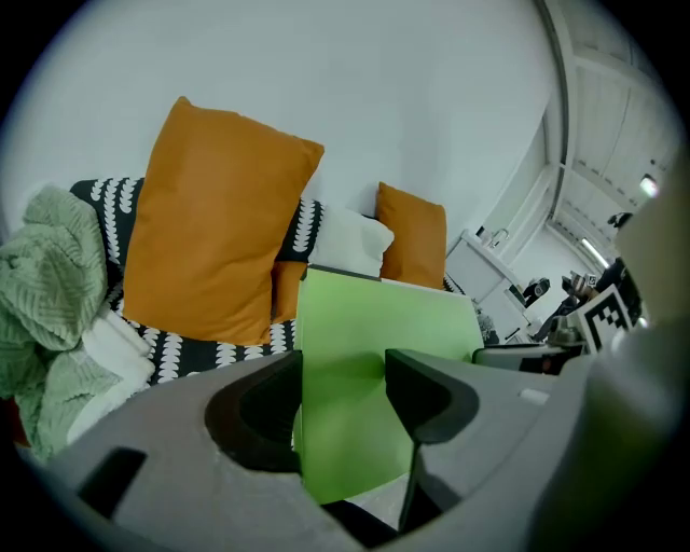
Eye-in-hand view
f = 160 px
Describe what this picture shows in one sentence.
A gripper's two dark-tipped jaws are at a flat-sided green object, with orange and white cushions, a black and white patterned cloth and a pale green blanket behind it.

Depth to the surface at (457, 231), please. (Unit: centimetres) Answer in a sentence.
The surface at (457, 231) appears at a camera distance of 99.2 centimetres.

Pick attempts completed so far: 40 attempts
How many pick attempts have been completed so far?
40 attempts

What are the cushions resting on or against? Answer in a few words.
A black and white patterned cloth

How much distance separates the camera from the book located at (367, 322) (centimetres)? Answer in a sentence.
From the look of it, the book located at (367, 322) is 10.4 centimetres from the camera.

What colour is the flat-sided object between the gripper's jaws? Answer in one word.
Green

